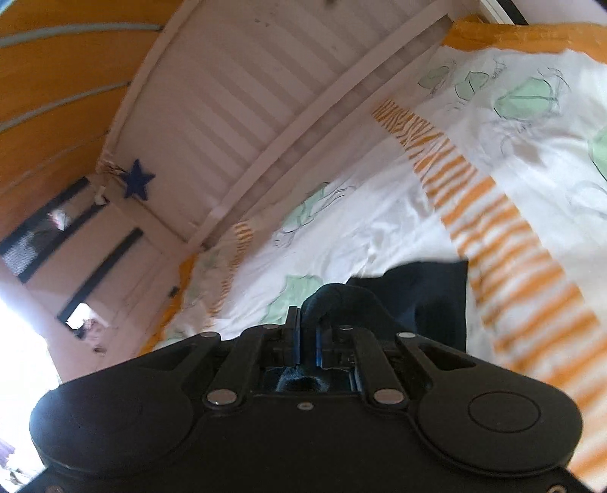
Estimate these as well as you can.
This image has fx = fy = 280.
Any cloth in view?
Yes.

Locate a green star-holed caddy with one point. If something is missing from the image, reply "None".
None

